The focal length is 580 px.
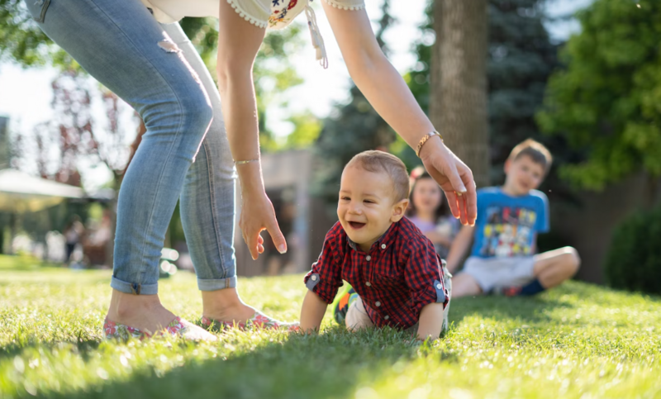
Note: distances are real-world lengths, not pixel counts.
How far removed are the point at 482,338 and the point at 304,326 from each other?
76cm

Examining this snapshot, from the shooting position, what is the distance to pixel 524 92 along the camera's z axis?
15.8 meters

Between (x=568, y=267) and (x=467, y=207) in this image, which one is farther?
(x=568, y=267)

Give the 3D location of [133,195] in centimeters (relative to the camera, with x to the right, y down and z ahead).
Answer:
(-70, -1, 204)

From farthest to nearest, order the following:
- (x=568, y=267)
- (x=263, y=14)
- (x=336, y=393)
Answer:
1. (x=568, y=267)
2. (x=263, y=14)
3. (x=336, y=393)

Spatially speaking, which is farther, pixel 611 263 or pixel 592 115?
pixel 592 115

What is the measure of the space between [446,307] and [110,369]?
5.32 ft

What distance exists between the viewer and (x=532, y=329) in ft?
9.81

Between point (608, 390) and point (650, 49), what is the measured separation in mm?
13975

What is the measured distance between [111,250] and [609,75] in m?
13.9

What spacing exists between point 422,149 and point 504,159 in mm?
14445

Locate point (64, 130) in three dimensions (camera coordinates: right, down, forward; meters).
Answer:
(-9.76, -2.55, 21.27)

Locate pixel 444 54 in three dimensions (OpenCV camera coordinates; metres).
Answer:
(1.56, -1.99, 7.93)

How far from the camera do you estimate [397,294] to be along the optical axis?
2.56 meters

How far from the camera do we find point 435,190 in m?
6.02

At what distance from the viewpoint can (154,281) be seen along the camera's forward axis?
213cm

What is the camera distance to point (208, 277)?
2.60 meters

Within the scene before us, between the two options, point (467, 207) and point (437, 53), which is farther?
point (437, 53)

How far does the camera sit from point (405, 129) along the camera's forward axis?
249 centimetres

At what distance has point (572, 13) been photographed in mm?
15273

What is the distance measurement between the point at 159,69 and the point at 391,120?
3.31 feet

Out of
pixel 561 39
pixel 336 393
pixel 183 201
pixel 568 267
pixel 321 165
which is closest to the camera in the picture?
pixel 336 393

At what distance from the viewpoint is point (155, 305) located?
84.0 inches
